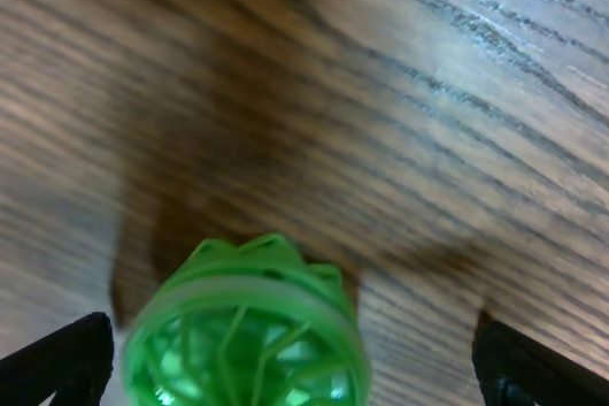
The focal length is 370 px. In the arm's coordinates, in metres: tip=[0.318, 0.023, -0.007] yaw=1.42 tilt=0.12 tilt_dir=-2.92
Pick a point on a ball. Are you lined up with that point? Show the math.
Ball: pixel (246, 326)
Going straight down, the gripper lands at: (291, 332)
Error right in the image: about -0.008 m
Error up in the image: about 0.017 m
Image right, in the arm's axes = (cos(yaw), sin(yaw)) = (cos(1.42), sin(1.42)) = (0.150, 0.989)
Image up, in the arm's axes = (-sin(yaw), cos(yaw)) = (-0.989, 0.150)
Move = error right * image right + error up * image up = -0.008 * (0.150, 0.989) + 0.017 * (-0.989, 0.150) = (-0.018, -0.005) m
New position = tip + move = (0.318, 0.023) + (-0.018, -0.005) = (0.300, 0.018) m
Length of the move = sqrt((-0.018)^2 + (-0.005)^2) = 0.019 m
Lined up (within 0.02 m)? 0.019 < 0.02, so yes
